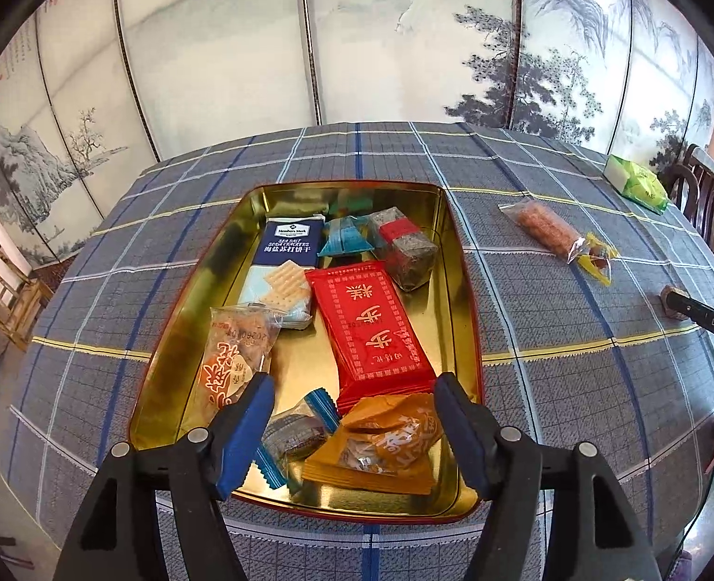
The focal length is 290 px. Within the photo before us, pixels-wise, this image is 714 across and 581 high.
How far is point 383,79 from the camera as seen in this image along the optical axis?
1.794ft

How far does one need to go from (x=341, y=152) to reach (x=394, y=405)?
384 millimetres

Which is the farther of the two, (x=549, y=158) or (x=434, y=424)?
(x=549, y=158)

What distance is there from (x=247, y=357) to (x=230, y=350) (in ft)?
0.040

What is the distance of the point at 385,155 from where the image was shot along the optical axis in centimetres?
38.4

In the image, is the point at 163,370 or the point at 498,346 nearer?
the point at 163,370

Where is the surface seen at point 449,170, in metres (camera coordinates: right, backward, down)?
(0.124, -0.352, -0.163)

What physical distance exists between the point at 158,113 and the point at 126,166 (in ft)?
0.822

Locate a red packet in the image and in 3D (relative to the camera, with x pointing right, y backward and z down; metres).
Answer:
(370,325), at (0.009, -0.180, 0.022)

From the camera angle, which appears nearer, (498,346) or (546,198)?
(498,346)

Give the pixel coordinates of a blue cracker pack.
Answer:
(291, 241)

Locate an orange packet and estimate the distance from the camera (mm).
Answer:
[384, 443], 113 mm

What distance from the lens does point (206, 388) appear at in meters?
0.144

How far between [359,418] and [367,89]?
70.1 centimetres

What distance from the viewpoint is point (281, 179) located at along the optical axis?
353mm

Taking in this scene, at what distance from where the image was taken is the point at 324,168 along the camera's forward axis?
365mm

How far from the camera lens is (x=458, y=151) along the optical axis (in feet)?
1.299

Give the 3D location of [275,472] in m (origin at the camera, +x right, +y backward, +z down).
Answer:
(-0.041, -0.119, 0.090)

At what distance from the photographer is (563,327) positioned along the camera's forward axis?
0.607 ft

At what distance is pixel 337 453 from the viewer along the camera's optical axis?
0.385 feet
